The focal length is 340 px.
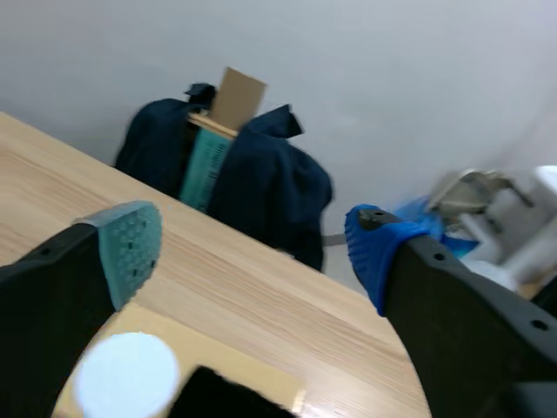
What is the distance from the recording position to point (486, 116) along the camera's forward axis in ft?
5.53

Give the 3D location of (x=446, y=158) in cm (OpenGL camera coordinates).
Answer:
(85.5, 25.3, -177.9)

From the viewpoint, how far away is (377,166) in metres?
1.59

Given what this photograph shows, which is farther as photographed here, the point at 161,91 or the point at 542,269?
the point at 542,269

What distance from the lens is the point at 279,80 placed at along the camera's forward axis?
42.81 inches

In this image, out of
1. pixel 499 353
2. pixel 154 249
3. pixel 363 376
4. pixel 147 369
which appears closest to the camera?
pixel 499 353

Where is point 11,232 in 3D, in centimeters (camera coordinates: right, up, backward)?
(-35.0, -3.3, -43.1)

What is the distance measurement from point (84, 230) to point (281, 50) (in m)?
1.05

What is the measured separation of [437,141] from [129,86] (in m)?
1.38

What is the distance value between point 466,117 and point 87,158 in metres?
1.64

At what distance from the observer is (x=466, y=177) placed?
1.90 meters

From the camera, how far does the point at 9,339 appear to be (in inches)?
2.67

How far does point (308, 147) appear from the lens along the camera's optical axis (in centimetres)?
133.0

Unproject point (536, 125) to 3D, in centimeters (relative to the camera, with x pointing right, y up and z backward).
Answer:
(145.8, 46.9, -194.1)

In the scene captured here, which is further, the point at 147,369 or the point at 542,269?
the point at 542,269

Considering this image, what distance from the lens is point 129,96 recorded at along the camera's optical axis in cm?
92.1

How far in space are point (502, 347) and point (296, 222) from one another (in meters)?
0.61

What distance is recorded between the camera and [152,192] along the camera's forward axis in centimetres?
58.4

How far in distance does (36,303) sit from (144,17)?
936 mm

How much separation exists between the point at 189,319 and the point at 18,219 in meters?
0.27

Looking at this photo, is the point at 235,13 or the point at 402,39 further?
the point at 402,39

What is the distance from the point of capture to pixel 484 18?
4.212 ft

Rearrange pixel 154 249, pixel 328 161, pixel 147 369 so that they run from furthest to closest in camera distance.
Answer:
pixel 328 161, pixel 147 369, pixel 154 249
